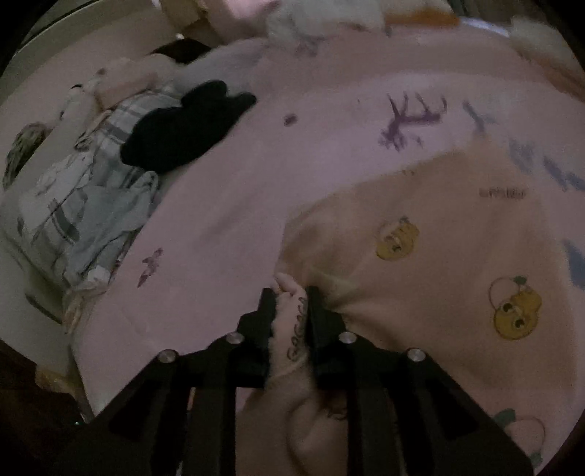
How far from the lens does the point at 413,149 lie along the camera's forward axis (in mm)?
175

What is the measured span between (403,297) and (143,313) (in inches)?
9.65

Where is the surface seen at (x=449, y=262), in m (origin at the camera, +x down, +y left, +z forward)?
(0.010, -0.086, 0.102)

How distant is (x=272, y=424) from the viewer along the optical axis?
0.074 m

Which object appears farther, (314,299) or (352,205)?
(352,205)

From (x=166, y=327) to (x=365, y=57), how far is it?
0.535 meters

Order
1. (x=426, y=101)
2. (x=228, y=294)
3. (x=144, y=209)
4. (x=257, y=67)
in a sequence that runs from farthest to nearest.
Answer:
1. (x=257, y=67)
2. (x=144, y=209)
3. (x=426, y=101)
4. (x=228, y=294)

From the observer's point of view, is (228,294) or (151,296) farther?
(151,296)

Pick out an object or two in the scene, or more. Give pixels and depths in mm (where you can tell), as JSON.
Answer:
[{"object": "black garment", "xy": [183, 125], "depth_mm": 381}, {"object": "small cream garment", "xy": [439, 205]}]

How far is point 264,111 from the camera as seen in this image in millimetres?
399

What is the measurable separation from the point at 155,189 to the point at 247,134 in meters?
0.201

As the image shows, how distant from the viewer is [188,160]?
1.342ft

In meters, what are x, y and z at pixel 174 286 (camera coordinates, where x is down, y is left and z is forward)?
(0.042, 0.117, 0.204)

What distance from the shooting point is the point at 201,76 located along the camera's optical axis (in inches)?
20.87

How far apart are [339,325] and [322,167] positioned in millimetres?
163

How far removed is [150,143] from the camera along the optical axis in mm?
395

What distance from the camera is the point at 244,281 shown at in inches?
6.72

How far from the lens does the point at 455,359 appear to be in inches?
3.00
